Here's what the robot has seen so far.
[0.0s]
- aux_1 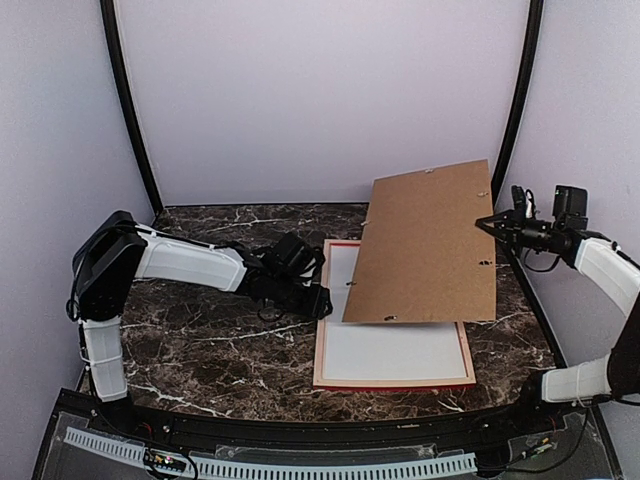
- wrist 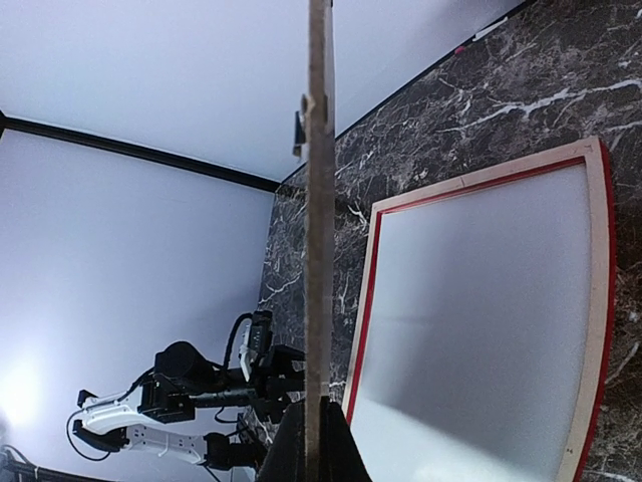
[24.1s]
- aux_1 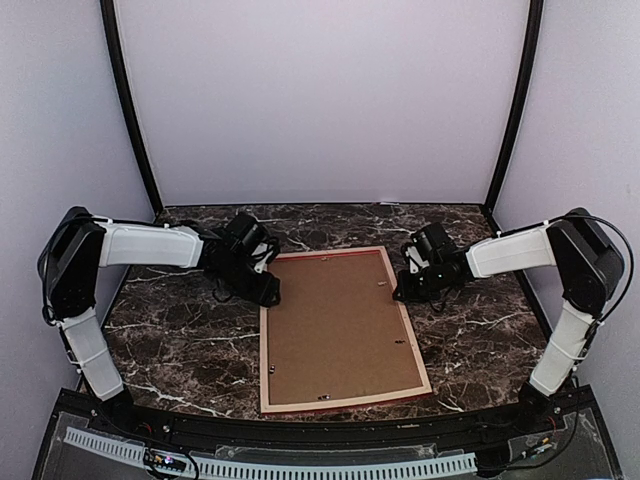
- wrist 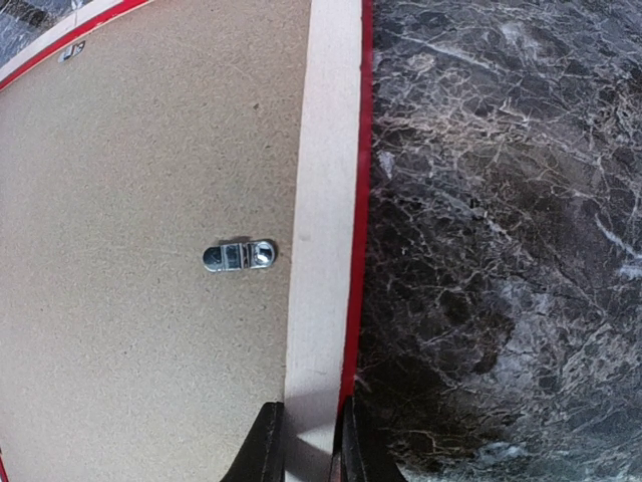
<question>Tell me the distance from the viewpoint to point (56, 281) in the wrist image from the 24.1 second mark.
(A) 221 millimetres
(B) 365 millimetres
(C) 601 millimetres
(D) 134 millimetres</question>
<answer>D</answer>
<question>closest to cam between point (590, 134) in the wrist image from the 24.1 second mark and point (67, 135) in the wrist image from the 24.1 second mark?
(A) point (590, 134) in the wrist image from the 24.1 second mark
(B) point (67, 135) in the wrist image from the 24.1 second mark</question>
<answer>A</answer>
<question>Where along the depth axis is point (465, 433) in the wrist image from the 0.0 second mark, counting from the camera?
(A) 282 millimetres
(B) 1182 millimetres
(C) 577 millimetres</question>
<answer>A</answer>
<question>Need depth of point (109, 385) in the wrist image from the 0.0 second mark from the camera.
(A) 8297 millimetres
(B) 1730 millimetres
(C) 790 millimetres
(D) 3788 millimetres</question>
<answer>C</answer>
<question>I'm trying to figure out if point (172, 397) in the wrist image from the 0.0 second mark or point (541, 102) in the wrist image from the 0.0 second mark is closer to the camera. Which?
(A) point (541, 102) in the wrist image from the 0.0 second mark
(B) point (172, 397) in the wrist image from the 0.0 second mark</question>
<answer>A</answer>
